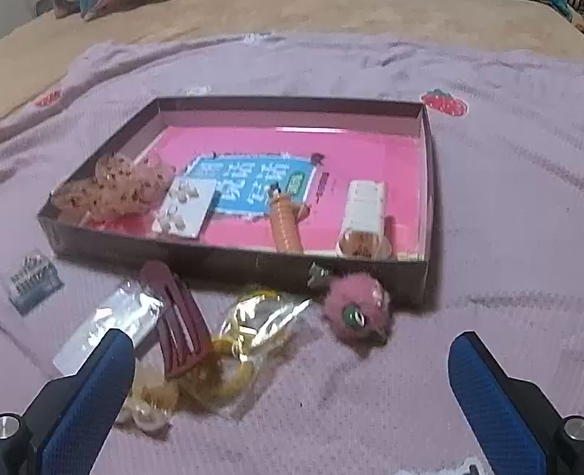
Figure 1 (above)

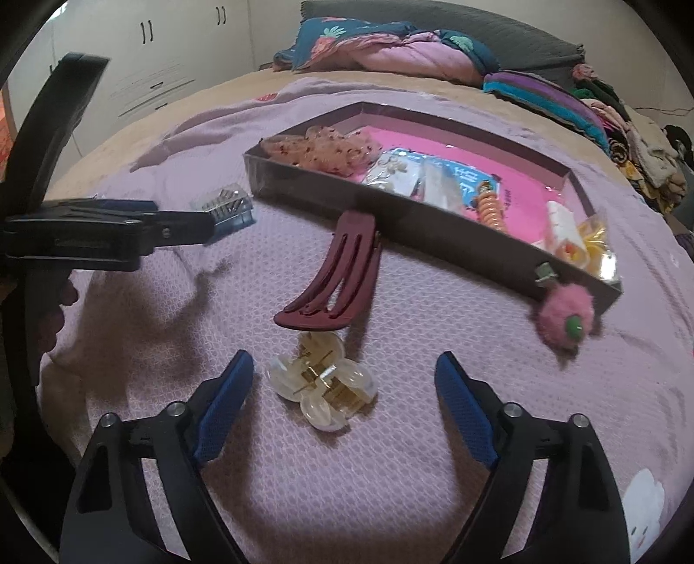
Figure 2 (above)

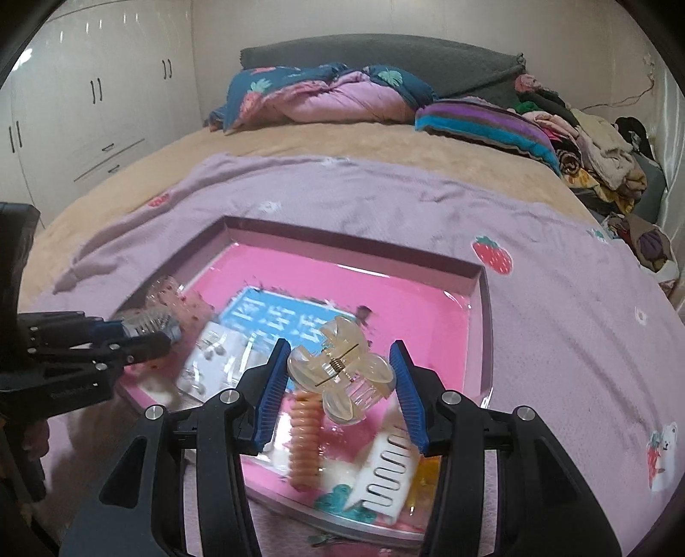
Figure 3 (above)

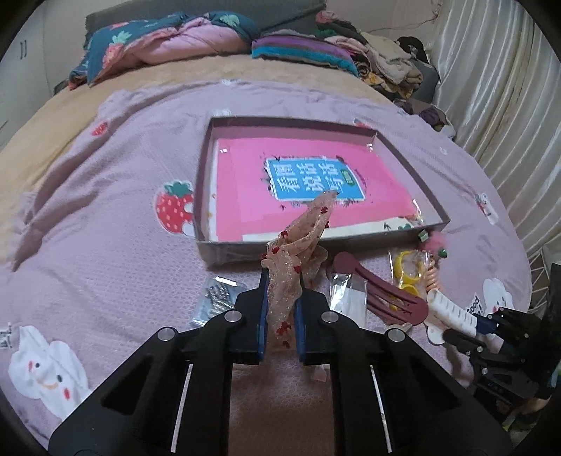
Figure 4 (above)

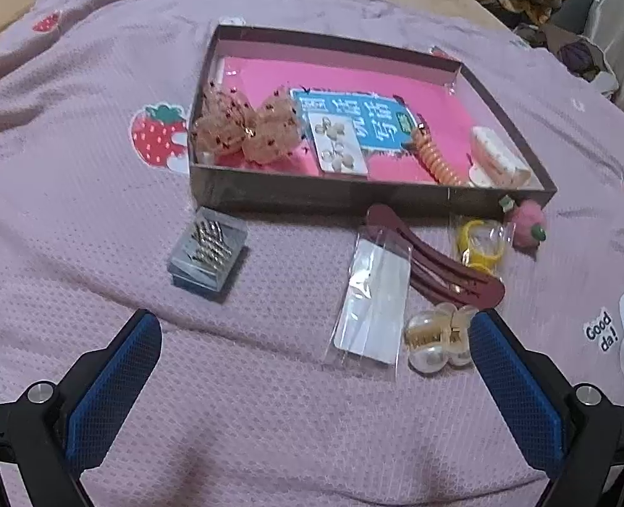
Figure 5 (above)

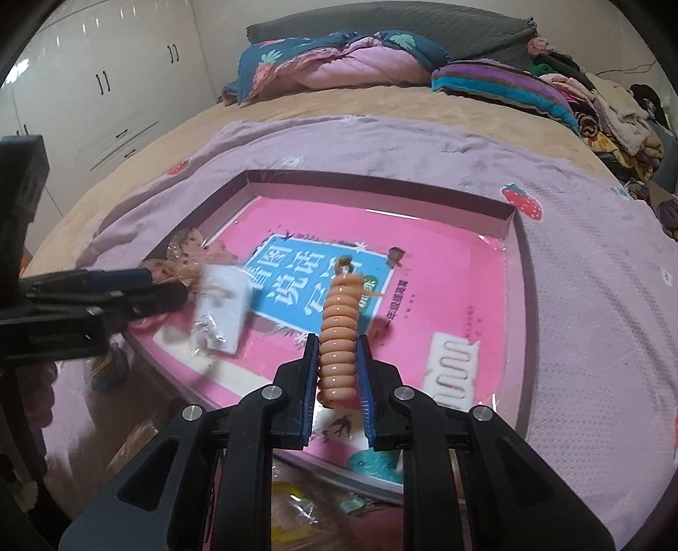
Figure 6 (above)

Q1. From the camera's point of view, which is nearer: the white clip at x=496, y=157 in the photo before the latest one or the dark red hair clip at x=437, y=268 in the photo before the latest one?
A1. the dark red hair clip

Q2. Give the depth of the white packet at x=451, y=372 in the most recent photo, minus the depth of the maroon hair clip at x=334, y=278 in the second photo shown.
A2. -1.1 inches

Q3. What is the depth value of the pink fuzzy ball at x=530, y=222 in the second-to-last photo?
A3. 10.5 inches

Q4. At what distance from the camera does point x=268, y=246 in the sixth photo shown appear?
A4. 9.3 inches

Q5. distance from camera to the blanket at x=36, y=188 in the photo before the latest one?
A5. 8.6 inches

